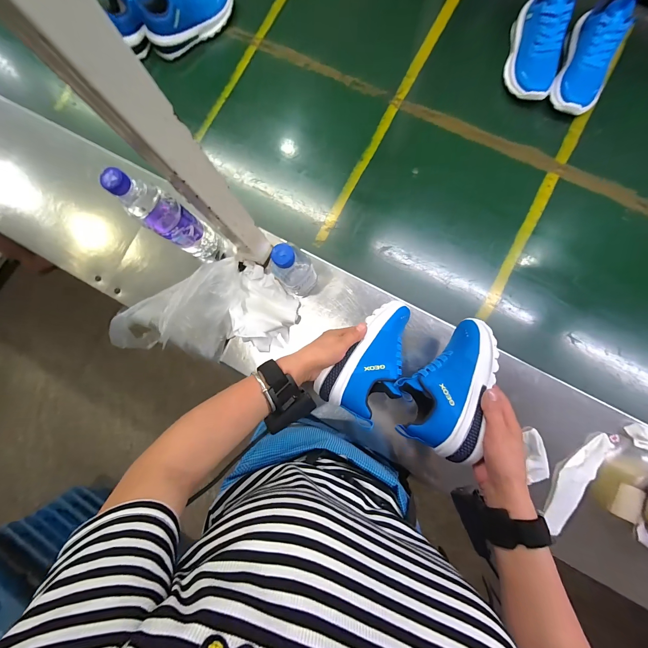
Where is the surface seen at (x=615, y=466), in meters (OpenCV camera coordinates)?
(0.513, 0.251, 0.500)

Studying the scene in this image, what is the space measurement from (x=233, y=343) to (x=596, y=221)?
0.768 metres

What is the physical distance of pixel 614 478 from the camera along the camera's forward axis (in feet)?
1.621

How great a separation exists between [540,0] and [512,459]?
0.775 meters

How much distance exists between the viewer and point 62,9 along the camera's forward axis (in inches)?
6.06

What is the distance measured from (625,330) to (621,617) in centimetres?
144.2

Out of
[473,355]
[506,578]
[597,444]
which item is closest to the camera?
[506,578]

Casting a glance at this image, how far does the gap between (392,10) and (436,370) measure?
1.035 metres

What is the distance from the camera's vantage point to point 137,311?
1.799 ft

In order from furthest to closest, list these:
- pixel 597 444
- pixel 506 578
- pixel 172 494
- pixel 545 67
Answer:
pixel 545 67 > pixel 597 444 > pixel 506 578 > pixel 172 494

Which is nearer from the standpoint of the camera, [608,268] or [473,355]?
[473,355]

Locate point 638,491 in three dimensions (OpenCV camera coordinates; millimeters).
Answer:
(516, 274, 465)

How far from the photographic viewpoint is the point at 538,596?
0.888ft

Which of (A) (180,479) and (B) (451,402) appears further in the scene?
(B) (451,402)

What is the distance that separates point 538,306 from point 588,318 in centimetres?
9.5

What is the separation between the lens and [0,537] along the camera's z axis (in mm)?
832

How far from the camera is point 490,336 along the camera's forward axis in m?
0.392

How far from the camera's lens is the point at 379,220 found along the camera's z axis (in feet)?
3.898

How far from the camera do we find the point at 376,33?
32.89 inches

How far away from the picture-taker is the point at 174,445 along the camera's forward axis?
0.274 m

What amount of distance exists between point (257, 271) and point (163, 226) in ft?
0.536

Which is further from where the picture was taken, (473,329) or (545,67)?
(545,67)

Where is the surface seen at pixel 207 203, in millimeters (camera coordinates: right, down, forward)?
(-135, -139, 330)
